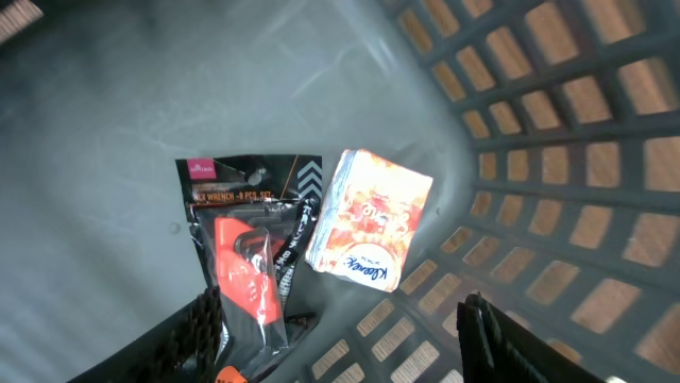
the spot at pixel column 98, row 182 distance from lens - 188 millimetres
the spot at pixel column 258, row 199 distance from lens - 199 millimetres
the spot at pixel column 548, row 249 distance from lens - 164 millimetres
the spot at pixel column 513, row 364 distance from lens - 66 millimetres
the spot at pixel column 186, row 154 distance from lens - 198 millimetres
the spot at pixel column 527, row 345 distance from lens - 65 millimetres
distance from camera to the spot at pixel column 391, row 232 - 202 millimetres
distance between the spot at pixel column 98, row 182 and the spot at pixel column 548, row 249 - 237 millimetres
